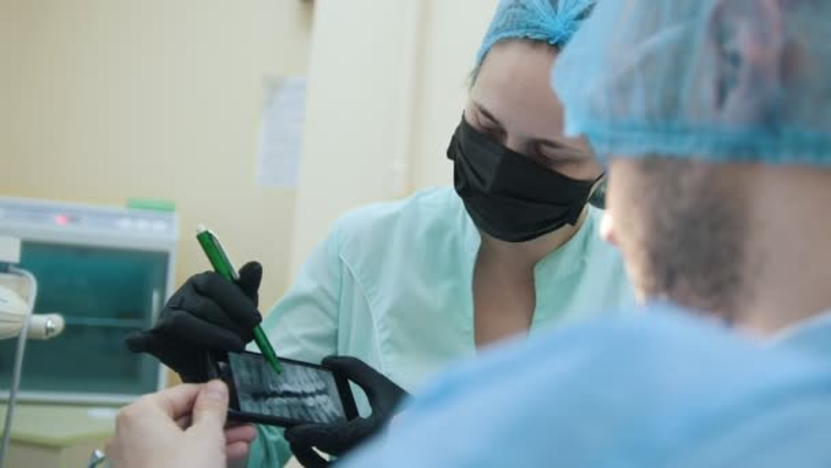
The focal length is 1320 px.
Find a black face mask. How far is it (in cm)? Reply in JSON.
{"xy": [511, 189], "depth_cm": 118.7}
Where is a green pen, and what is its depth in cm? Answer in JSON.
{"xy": [234, 277], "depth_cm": 112.0}
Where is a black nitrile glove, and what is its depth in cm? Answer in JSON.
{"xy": [202, 322], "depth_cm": 108.6}
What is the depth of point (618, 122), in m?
0.779
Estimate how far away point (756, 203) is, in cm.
70.7
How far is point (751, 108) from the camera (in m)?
0.725
